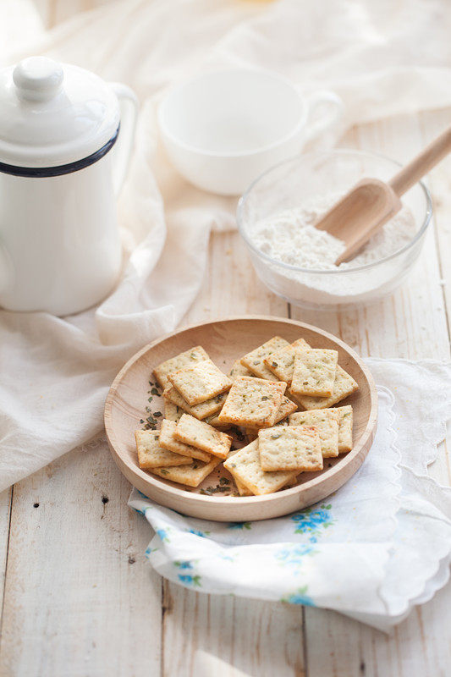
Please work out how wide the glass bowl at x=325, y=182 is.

159 mm.

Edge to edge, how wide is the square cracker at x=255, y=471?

44 mm.

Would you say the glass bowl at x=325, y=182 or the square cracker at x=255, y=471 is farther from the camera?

The glass bowl.

